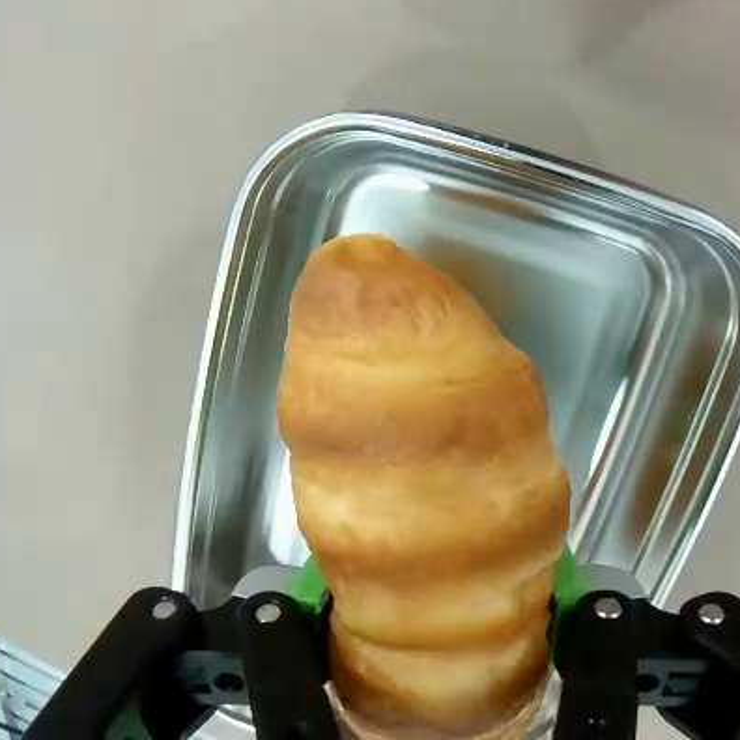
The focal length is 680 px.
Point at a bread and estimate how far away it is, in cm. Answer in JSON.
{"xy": [428, 477], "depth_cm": 9.5}
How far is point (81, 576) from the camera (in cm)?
23.9
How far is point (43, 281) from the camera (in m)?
0.207
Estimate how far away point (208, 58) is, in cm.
18.6
